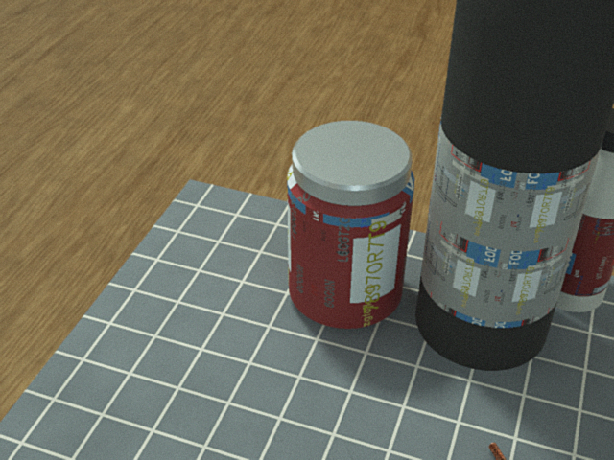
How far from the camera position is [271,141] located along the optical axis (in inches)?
74.59

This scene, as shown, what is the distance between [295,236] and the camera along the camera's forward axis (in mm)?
518

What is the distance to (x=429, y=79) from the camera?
83.27 inches

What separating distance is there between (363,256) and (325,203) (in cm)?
4.3

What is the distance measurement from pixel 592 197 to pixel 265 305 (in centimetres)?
22.4

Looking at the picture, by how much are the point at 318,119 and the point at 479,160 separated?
1553 millimetres

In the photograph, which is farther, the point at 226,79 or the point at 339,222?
the point at 226,79

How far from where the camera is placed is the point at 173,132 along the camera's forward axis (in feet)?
6.30

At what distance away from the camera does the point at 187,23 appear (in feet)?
7.70

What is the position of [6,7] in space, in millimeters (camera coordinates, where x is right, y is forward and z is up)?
(-880, 2418, 653)

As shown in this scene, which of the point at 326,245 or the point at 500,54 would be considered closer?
the point at 500,54

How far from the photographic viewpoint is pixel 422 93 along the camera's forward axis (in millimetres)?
2061

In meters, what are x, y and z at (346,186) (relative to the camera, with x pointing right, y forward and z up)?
(0.023, 0.474, 0.025)

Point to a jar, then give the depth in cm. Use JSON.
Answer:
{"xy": [348, 222], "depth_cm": 48.5}

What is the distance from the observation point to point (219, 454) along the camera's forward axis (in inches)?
18.73

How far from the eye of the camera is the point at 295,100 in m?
2.03

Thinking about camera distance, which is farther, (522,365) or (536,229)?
(522,365)

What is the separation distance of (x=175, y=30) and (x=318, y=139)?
1.91 metres
